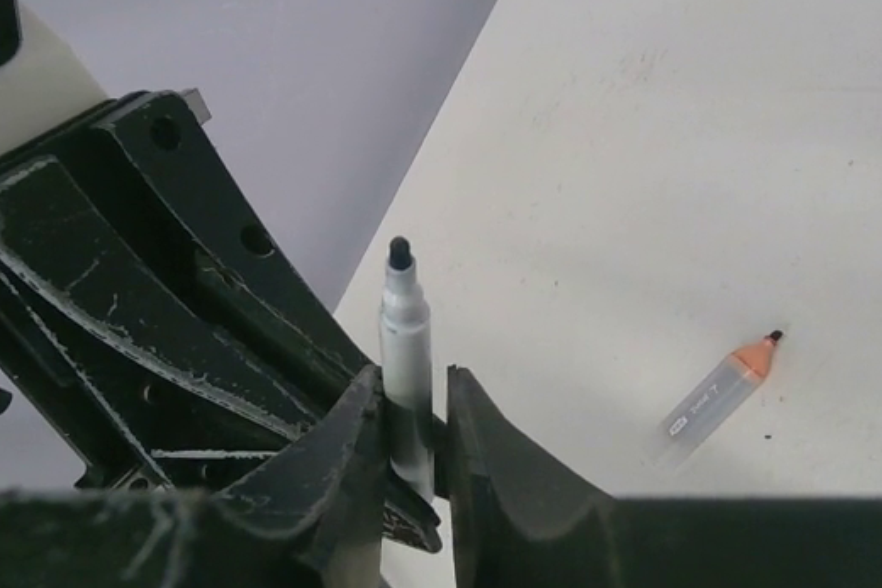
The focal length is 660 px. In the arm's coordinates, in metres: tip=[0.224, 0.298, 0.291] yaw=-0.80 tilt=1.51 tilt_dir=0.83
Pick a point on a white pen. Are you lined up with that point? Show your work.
White pen: at (406, 310)
Going straight down, the gripper lands at: (848, 572)
Gap right in the picture ≈ 0.026 m, ignoring height (the point only appears left of the landing spot because of the viewpoint)
Gap up in the picture ≈ -0.006 m, ignoring height (the point only appears above the landing spot because of the viewpoint)
Picture right, in the arm's axes = (cos(yaw), sin(yaw)) = (cos(-0.80), sin(-0.80)) = (0.697, -0.717)
Picture up, in the arm's axes = (-sin(yaw), cos(yaw)) = (0.717, 0.697)
Move = gap right * picture right + gap up * picture up = 0.026 * (0.697, -0.717) + (-0.006) * (0.717, 0.697) = (0.014, -0.023) m
Goal = tip + move = (0.224, 0.298) + (0.014, -0.023) = (0.238, 0.275) m
Length of the move = sqrt(0.014^2 + (-0.023)^2) = 0.027 m
Lined up (within 0.02 m)? 0.027 >= 0.02, so no
